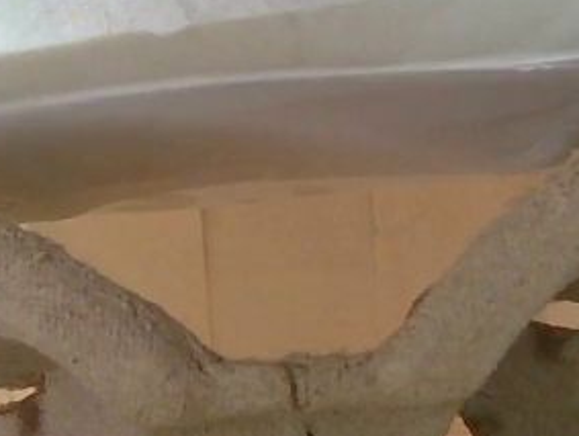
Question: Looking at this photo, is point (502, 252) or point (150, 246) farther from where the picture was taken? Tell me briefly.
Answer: Between point (502, 252) and point (150, 246), the one lying at greater depth is point (150, 246).

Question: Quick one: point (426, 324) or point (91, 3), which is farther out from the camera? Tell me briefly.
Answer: Comparing point (91, 3) with point (426, 324), the object at greater depth is point (91, 3).

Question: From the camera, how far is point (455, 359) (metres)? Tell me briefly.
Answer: Point (455, 359) sits 0.066m from the camera.

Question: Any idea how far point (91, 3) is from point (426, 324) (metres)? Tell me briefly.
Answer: From point (91, 3) to point (426, 324) it is 0.284m.

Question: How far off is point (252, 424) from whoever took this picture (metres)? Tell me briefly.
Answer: From the viewpoint of this photo, point (252, 424) is 0.066m away.

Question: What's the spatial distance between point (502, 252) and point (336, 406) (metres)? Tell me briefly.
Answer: The actual distance between point (502, 252) and point (336, 406) is close to 0.019m.

